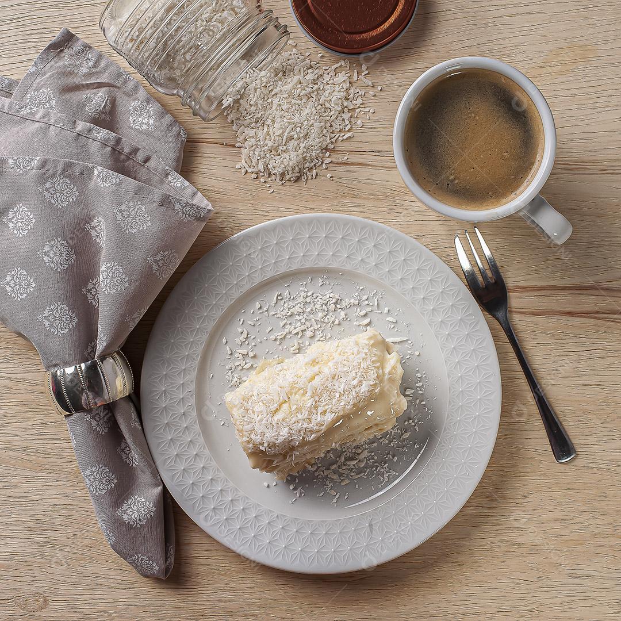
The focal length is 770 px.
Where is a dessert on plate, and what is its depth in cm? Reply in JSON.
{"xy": [317, 402], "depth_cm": 42.0}
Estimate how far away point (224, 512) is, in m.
0.46
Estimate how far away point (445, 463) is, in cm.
45.8
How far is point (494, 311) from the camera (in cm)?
45.9
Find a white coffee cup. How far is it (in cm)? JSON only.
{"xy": [528, 195], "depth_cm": 42.0}
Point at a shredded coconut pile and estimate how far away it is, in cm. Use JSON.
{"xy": [294, 115], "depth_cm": 45.9}
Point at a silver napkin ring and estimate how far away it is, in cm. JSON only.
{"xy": [91, 383], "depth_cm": 43.7}
